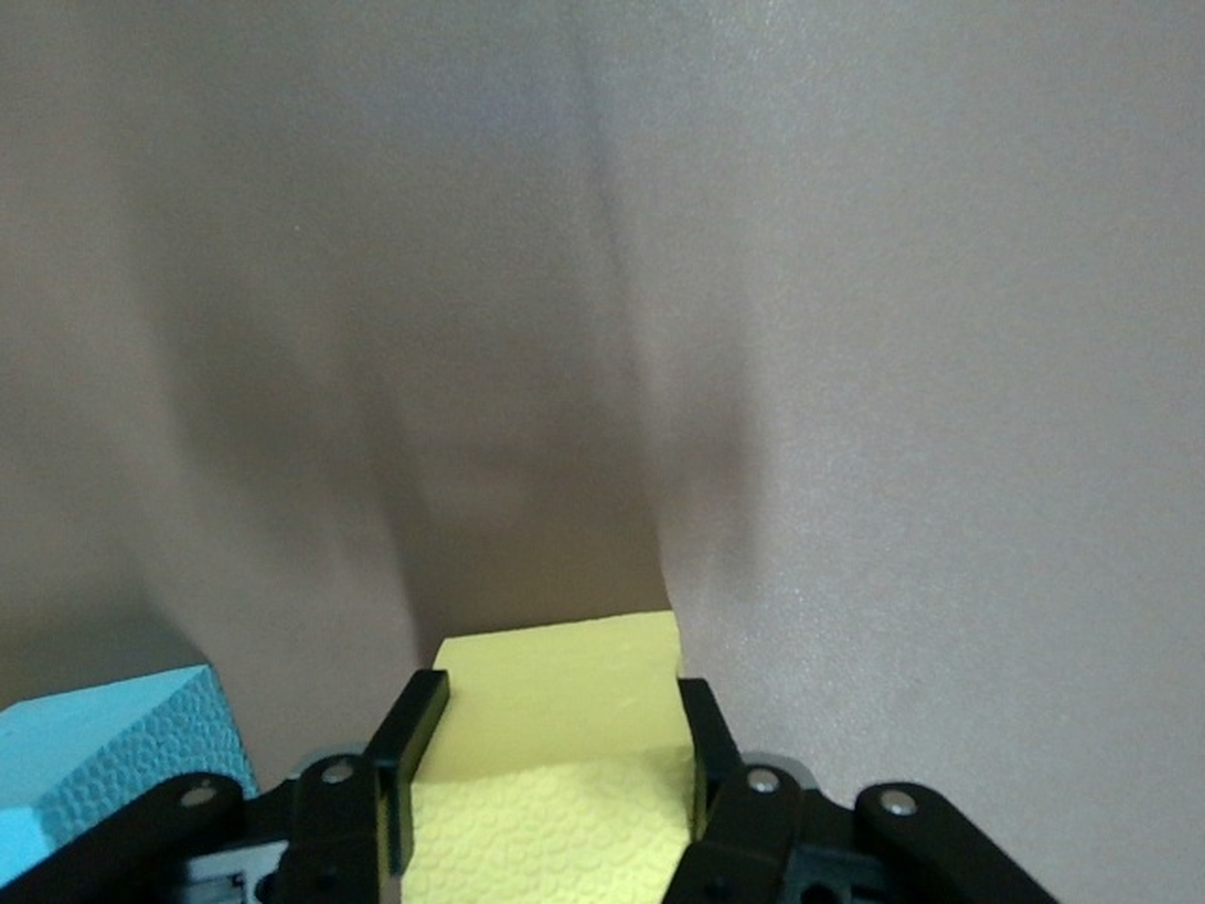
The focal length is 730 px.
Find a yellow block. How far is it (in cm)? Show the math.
Position in the image: (554, 780)
Opposite edges: (424, 758), (691, 758)
Apparent size = 691 - 424 = 267 px
True size ≈ 4.7 cm
Distance from the camera = focal length * true size / apparent size = 730 * 4.7 / 267 = 12.9 cm
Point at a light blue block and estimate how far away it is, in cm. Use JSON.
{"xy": [81, 752], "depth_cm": 16.1}
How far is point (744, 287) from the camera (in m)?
0.167
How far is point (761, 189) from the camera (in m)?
0.162
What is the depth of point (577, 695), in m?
0.146
